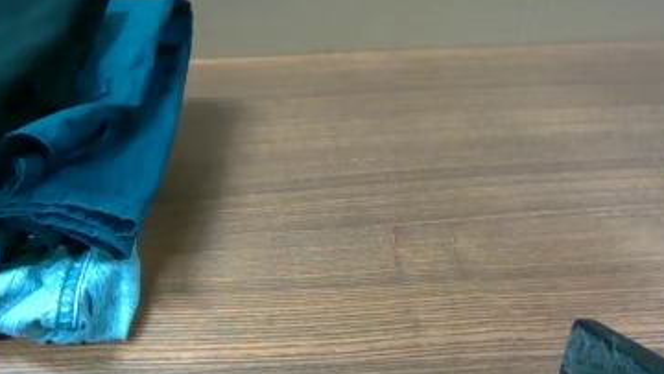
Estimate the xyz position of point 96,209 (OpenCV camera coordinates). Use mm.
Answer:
(-119, 11, 296)

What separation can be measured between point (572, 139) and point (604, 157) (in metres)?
0.029

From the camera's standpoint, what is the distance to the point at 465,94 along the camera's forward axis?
1.738ft

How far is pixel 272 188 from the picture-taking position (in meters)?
0.416

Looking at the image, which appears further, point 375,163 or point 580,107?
point 580,107

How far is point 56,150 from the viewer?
0.961ft

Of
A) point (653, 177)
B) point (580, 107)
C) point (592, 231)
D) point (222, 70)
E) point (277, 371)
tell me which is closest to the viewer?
point (277, 371)

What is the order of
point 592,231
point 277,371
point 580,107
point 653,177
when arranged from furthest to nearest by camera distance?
point 580,107 → point 653,177 → point 592,231 → point 277,371

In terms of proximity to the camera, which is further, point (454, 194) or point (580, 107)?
point (580, 107)

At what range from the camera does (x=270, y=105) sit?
0.513 meters

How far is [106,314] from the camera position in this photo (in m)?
0.300

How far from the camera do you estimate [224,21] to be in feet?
1.910

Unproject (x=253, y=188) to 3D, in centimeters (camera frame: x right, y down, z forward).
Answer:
(-5.5, 0.1, 41.6)

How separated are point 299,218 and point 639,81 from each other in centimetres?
35.5

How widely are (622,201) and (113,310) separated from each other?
1.063 feet

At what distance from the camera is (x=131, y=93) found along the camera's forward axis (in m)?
0.351

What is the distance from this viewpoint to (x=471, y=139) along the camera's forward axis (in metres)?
0.473

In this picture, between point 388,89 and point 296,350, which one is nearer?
point 296,350

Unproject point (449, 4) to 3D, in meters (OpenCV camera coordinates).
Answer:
(0.116, -0.182, 0.595)

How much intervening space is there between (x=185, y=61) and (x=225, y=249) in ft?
0.473

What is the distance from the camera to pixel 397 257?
364 mm

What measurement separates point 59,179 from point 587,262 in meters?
0.298

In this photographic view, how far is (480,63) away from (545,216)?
232 mm
